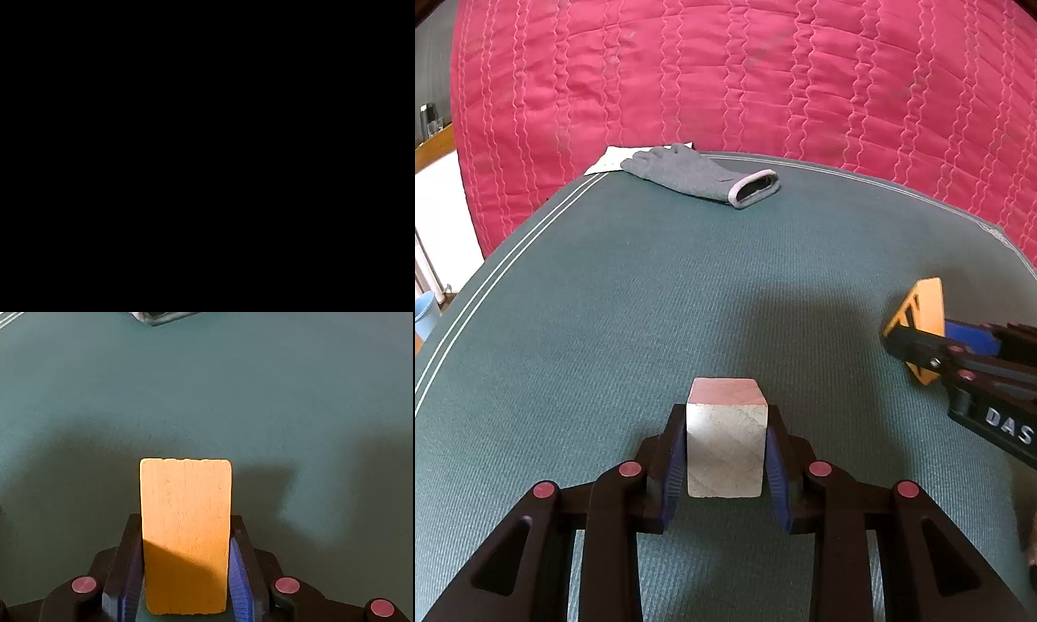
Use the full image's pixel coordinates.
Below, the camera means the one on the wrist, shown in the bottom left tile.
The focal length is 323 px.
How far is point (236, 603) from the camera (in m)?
0.087
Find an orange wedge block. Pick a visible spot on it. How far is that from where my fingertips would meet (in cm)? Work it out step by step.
Where the fingertips would meet: pixel (185, 528), depth ≈ 12.9 cm
Orange wedge block: pixel (184, 534), depth ≈ 10.1 cm
Forward = object depth − fingertip depth = 10.1 − 12.9 = -2.8 cm
Right of the fingertips ≈ 0.0 cm
Down from the fingertips ≈ -0.6 cm
Distance = √(forward² + right² + down²) = √((-2.8)² + 0.0² + (-0.6)²) = 2.9 cm
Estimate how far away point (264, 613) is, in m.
0.070
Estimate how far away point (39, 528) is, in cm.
14.3
